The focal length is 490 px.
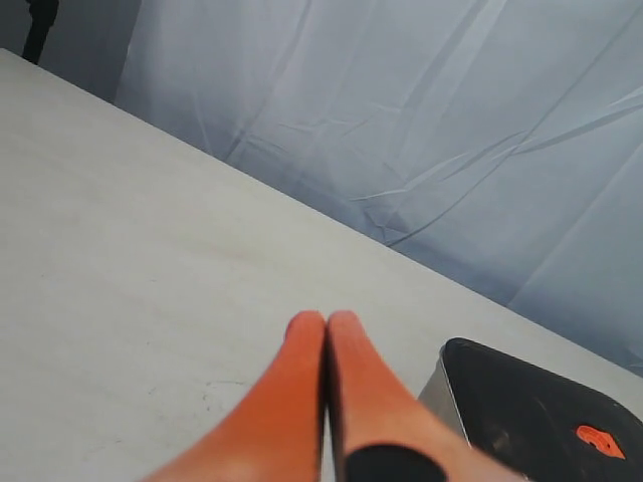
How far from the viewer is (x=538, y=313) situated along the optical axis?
80.3 centimetres

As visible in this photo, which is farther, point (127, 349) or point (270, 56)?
point (270, 56)

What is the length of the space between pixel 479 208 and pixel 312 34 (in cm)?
34.7

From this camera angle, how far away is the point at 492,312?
70.3 centimetres

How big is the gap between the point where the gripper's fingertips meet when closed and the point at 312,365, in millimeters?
31

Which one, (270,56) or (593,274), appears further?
(593,274)

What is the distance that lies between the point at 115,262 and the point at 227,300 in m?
0.099

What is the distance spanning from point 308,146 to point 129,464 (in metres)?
0.514

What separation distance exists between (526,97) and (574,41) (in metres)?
0.085

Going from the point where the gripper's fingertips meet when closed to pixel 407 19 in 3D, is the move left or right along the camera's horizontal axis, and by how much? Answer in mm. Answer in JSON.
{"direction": "right", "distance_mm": 111}

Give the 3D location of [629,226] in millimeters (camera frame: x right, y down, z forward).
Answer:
(451, 11, 729)

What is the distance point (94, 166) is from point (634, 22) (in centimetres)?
65.9

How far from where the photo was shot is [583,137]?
0.684 metres

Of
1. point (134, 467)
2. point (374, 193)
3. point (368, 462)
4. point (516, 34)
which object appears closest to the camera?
point (368, 462)

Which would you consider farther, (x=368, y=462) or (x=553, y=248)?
(x=553, y=248)

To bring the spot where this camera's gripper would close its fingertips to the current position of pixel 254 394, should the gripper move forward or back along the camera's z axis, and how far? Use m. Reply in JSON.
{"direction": "back", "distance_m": 0.039}

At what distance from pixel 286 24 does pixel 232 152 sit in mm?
196

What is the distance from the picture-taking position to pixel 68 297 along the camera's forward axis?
35.6 cm

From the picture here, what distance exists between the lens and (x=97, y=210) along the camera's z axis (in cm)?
45.6

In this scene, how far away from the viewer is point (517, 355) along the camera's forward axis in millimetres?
630

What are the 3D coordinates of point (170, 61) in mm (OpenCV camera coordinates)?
(-208, -218, 693)

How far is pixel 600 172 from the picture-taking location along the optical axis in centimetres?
70.1

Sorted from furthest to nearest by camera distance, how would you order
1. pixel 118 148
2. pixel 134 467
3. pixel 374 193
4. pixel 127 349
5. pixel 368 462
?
pixel 374 193 > pixel 118 148 > pixel 127 349 > pixel 134 467 > pixel 368 462

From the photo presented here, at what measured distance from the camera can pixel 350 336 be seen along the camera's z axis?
0.101m

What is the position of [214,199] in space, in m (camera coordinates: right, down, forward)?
(-0.123, -0.023, 0.578)

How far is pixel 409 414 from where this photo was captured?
75 mm

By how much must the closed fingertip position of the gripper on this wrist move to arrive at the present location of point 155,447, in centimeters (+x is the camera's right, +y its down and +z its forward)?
(-9.9, 10.4, 17.6)
